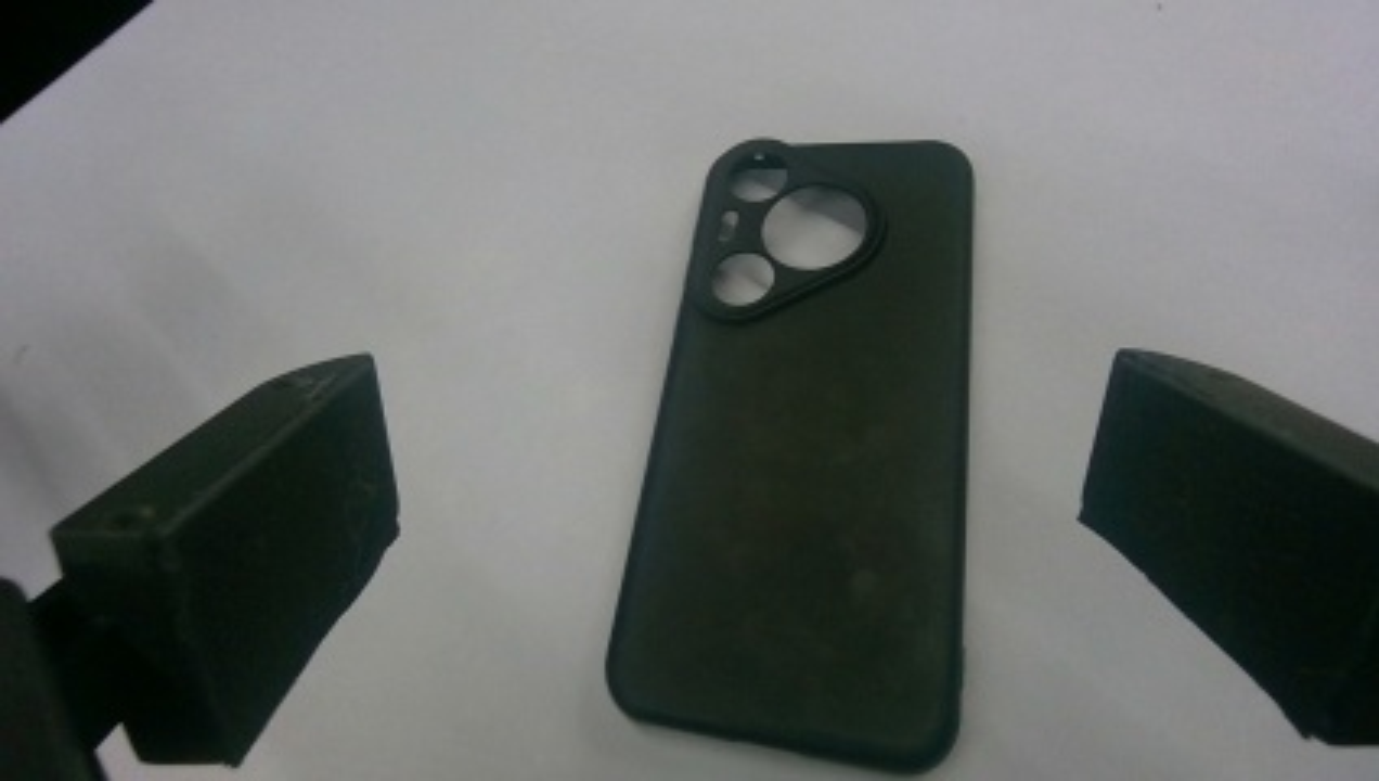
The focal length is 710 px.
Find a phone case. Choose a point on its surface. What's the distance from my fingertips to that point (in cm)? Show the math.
Where the fingertips would meet: at (744, 431), depth ≈ 11.2 cm
Phone case: at (804, 473), depth ≈ 16.9 cm
Ahead = object depth − fingertip depth = 16.9 − 11.2 = 5.7 cm
Right of the fingertips ≈ 1.9 cm
Down from the fingertips ≈ 1.3 cm
Distance = √(ahead² + right² + down²) = √(5.7² + 1.9² + 1.3²) = 6.1 cm
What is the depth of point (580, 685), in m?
0.17
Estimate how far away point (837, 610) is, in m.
0.15
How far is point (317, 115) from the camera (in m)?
0.30
